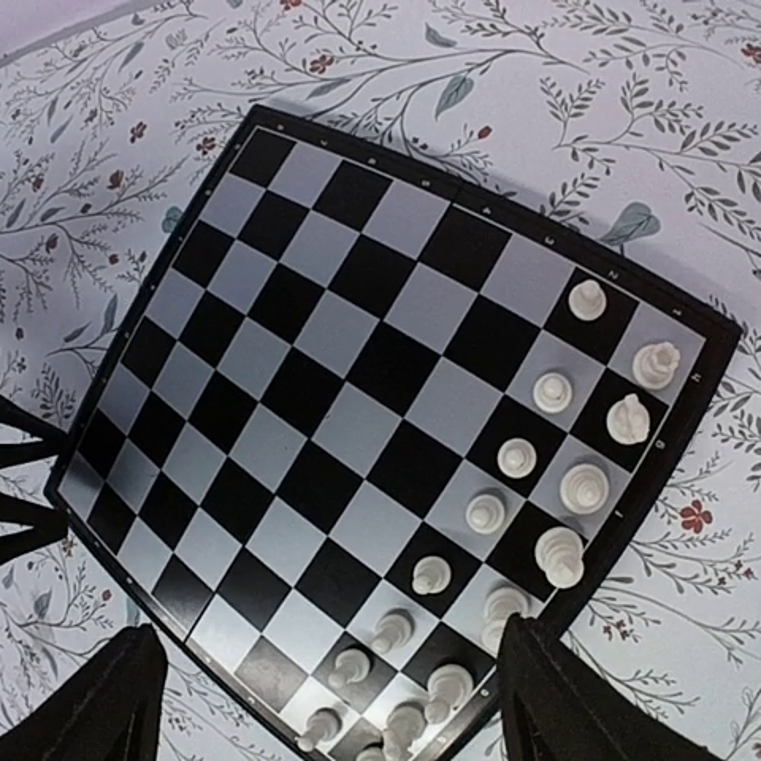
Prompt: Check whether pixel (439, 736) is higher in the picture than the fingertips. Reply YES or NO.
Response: NO.

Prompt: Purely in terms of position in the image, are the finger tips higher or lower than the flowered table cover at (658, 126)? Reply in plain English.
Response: The finger tips are lower in the image.

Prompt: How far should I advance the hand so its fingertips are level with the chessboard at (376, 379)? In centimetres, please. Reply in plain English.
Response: Depth-wise, along the approach, the chessboard at (376, 379) lies in front of the fingers by 15.3 cm.

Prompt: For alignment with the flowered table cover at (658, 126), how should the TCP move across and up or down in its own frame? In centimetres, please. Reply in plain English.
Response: The alignment correction needed for the flowered table cover at (658, 126) in the gripper frame is 16.7 cm right and 10.9 cm up.

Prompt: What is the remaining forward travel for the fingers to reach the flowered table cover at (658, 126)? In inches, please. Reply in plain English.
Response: The forward distance from the fingertips along the gripper's pointing direction to the flowered table cover at (658, 126) is 7.2 in.

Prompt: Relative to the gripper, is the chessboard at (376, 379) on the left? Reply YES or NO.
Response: NO.

